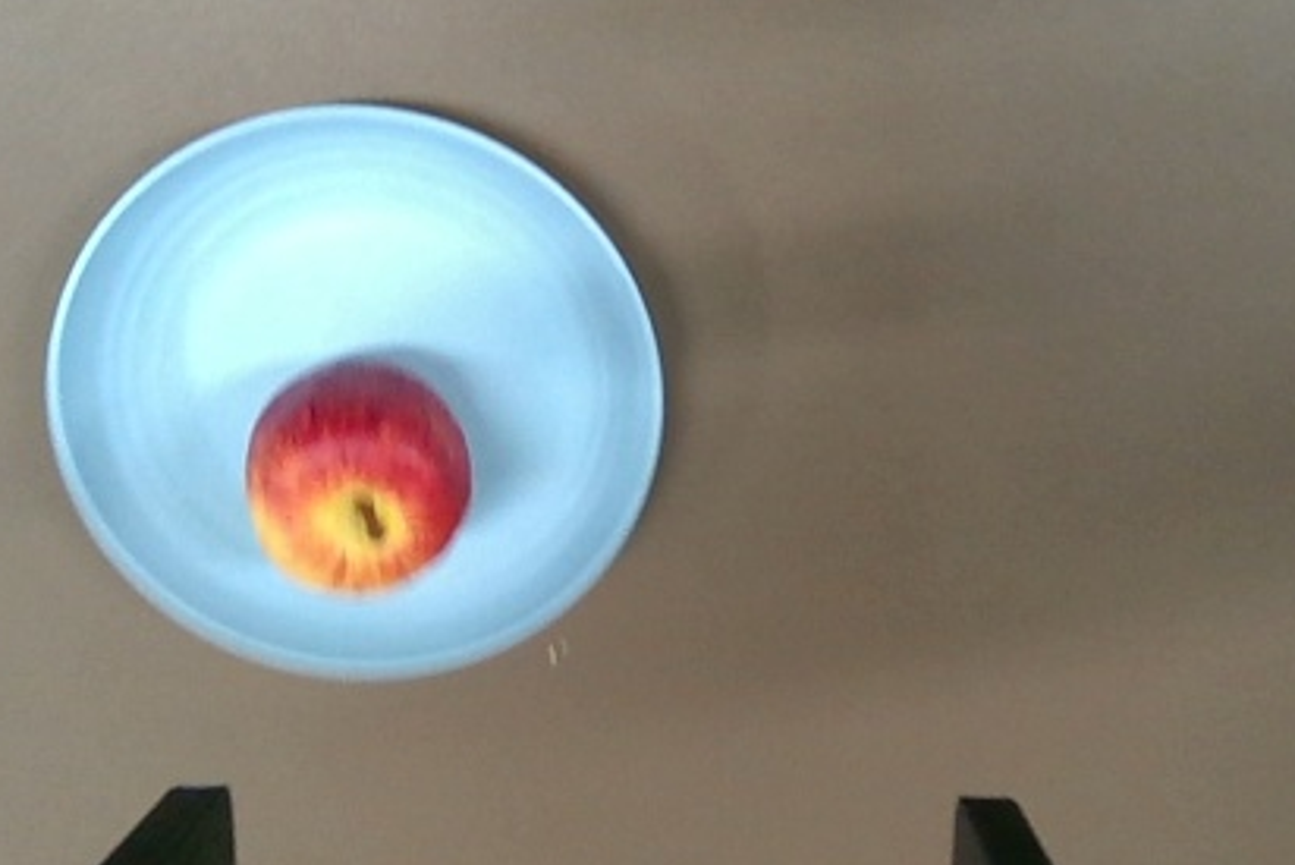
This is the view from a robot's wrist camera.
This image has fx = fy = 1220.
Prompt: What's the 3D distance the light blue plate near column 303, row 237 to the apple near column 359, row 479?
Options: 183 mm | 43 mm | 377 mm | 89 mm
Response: 89 mm

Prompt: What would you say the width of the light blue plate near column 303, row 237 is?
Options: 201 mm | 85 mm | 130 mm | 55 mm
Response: 201 mm

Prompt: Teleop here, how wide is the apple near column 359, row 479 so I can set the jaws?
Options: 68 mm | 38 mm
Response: 68 mm

